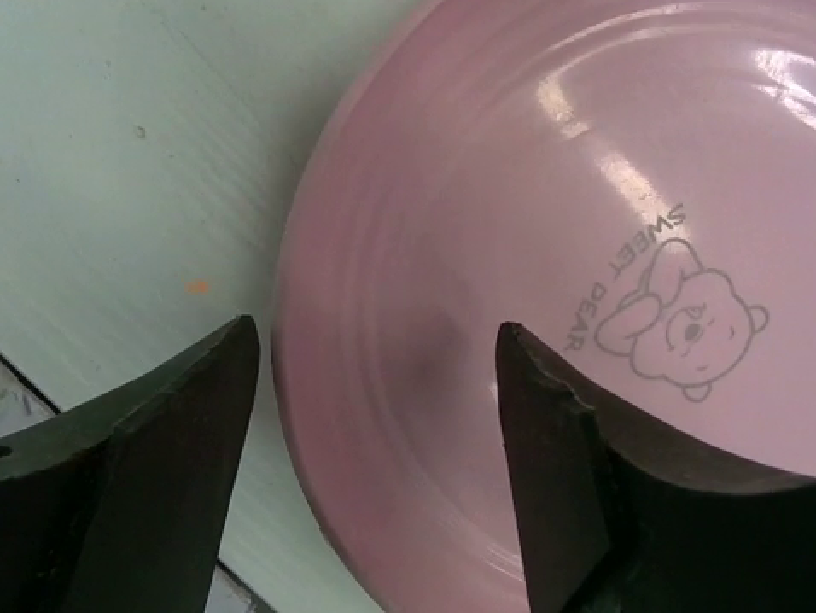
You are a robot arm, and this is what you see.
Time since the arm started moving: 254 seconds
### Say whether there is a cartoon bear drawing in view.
Yes, there is a cartoon bear drawing in view.

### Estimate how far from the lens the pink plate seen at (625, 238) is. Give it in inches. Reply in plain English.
I'd say 6.5 inches.

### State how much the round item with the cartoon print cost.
I can't tell its price from the photo.

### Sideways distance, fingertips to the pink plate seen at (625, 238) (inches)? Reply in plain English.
Close to 2.4 inches to the right.

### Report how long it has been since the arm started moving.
254 seconds

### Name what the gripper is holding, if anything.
Nothing visible

